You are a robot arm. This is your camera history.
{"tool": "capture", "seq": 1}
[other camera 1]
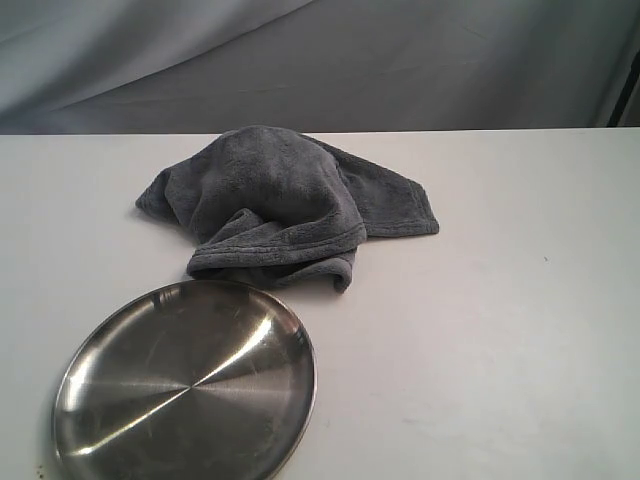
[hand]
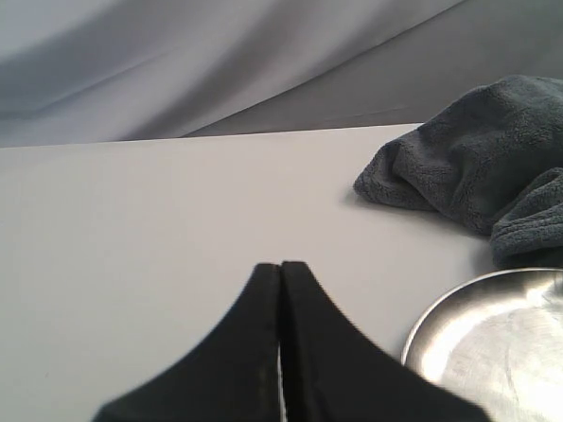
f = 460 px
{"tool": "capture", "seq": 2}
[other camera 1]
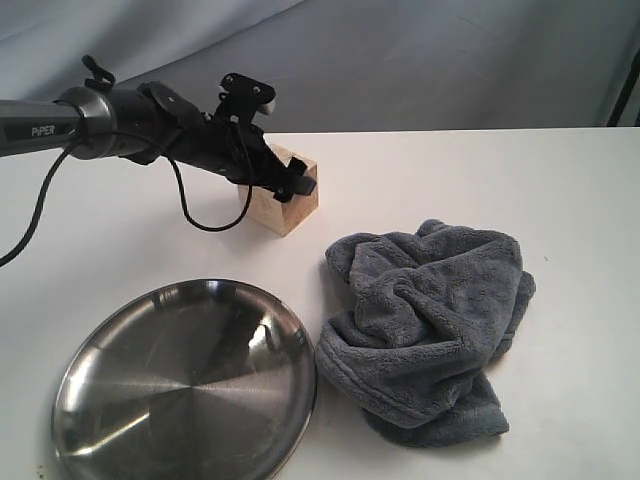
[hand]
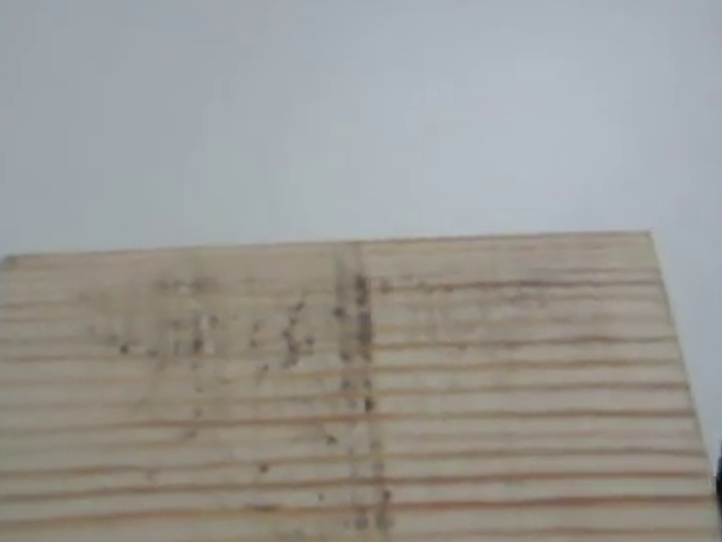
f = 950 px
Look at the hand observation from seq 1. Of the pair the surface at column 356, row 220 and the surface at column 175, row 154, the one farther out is the surface at column 175, row 154.
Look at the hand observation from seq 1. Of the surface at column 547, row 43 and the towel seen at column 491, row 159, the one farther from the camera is the surface at column 547, row 43.
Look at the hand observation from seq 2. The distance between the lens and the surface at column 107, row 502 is ten centimetres.
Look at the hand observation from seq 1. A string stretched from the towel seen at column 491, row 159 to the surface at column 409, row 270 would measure thirteen centimetres.
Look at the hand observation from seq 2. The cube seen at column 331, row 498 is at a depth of ten centimetres.
